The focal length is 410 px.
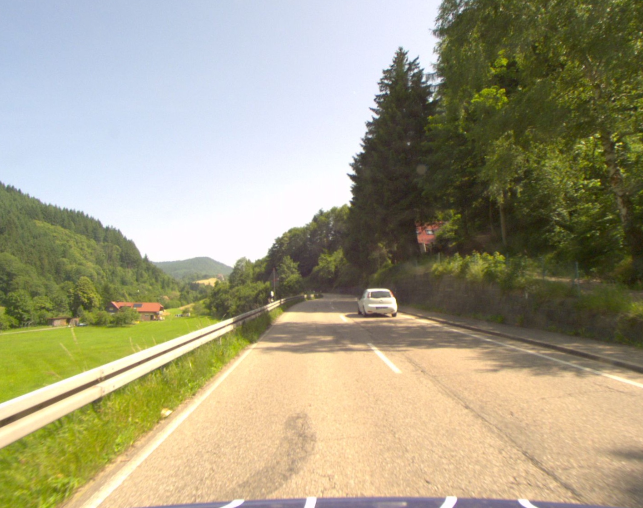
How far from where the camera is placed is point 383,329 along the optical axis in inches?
602

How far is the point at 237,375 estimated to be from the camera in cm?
790

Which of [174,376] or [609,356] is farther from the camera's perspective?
[609,356]

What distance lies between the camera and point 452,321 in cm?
1687

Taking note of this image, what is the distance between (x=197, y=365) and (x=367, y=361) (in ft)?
12.1

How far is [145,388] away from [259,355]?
205 inches

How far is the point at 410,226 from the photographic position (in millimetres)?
38076

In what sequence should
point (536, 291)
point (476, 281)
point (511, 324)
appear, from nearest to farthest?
1. point (536, 291)
2. point (511, 324)
3. point (476, 281)

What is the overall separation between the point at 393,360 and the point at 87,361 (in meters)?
62.0

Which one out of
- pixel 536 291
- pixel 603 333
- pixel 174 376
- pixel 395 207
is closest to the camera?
pixel 174 376

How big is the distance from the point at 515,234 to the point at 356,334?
61.7 ft

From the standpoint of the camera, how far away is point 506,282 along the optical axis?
15.5 meters

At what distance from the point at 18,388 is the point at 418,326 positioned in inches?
1818

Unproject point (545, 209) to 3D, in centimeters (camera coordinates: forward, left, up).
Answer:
(2432, -1276, 246)

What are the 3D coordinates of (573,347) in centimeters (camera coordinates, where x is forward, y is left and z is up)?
(951, -579, -219)

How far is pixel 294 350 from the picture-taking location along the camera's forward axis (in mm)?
11035

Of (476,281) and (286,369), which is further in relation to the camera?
(476,281)

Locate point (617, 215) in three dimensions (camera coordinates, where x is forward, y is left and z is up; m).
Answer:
(18.20, -12.64, 1.56)

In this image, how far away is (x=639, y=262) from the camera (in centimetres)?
1433

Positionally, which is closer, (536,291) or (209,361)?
(209,361)

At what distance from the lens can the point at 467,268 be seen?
19.8 m

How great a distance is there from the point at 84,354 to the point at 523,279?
70208 mm

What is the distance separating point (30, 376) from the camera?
48840 millimetres
